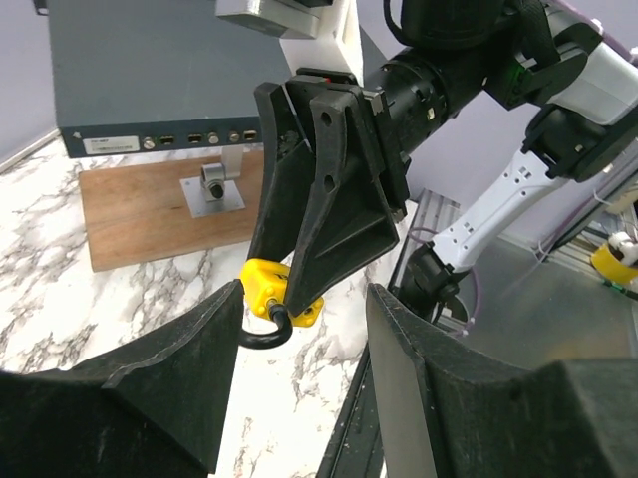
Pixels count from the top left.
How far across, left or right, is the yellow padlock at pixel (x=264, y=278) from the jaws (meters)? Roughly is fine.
0.03 to the left
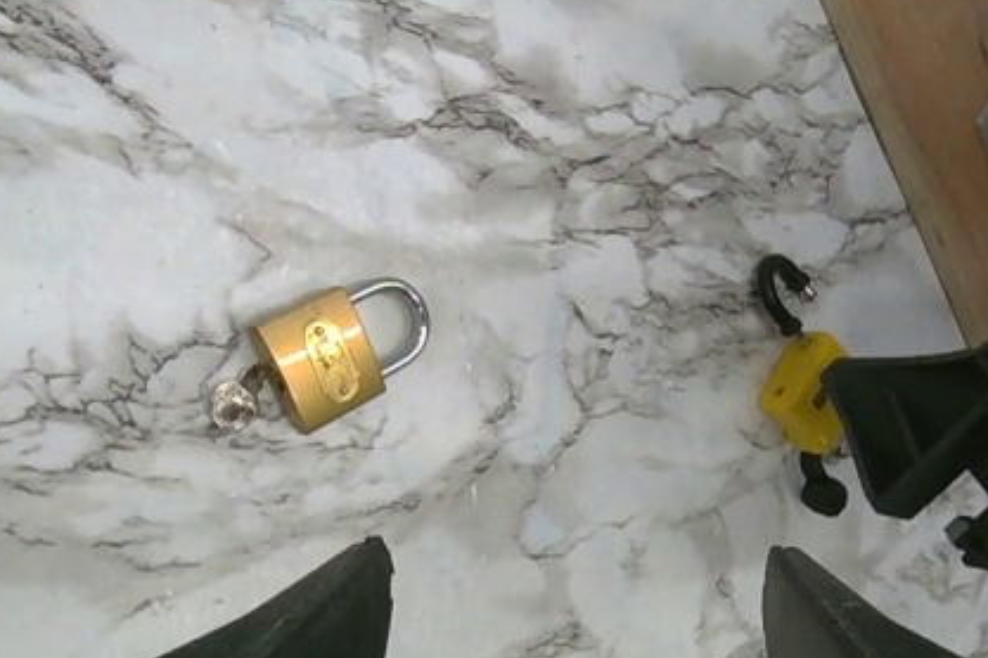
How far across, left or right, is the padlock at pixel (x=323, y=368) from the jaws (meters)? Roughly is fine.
0.08 to the left
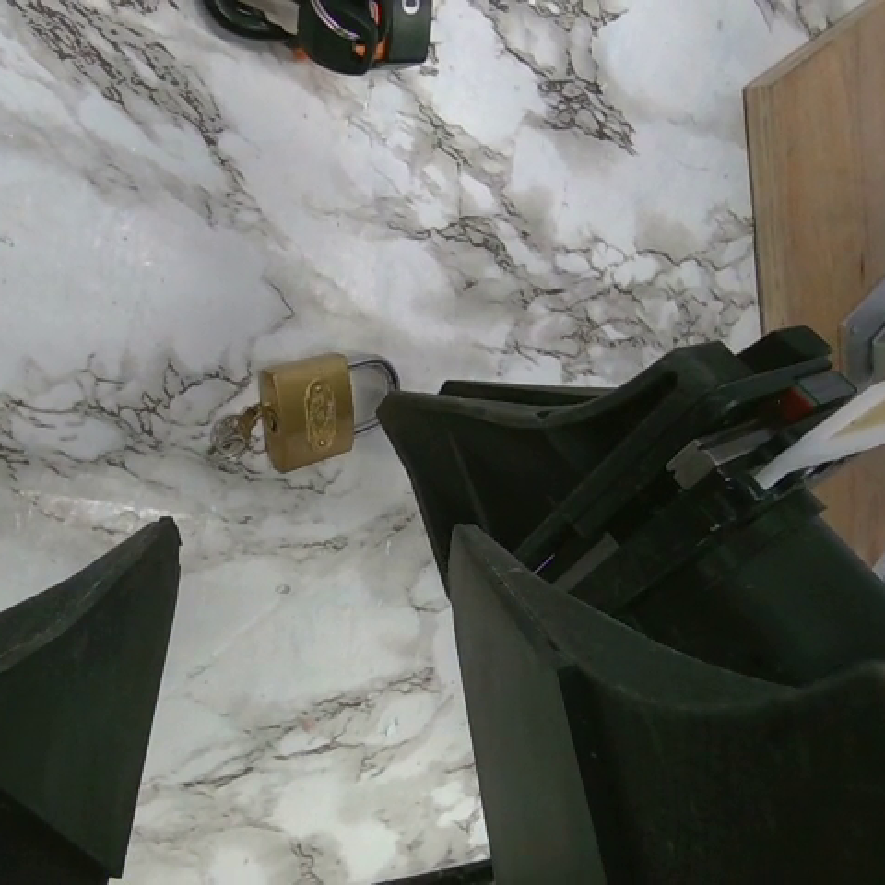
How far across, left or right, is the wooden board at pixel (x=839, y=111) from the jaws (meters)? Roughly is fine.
0.28 to the right
